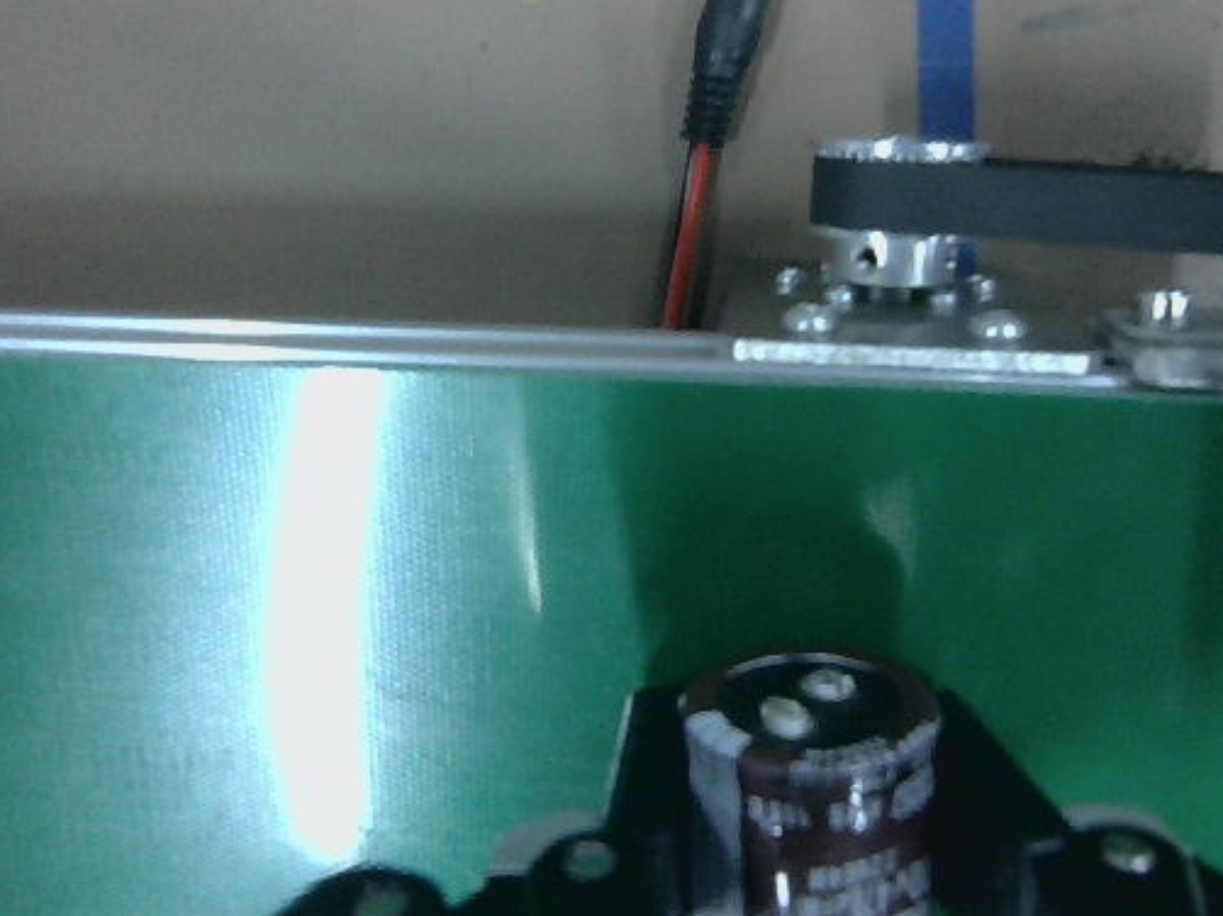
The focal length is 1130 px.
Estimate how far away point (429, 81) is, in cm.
20.6
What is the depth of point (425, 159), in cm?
20.9
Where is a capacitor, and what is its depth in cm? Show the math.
Pixel: (810, 741)
Opposite edges: (693, 788), (934, 788)
Size in pixels = 934 - 693 = 241 px
Real size: about 2.9 cm
Depth = focal length * real size / size in pixels = 1130 * 2.9 / 241 = 13.6 cm
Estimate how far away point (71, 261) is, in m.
0.21
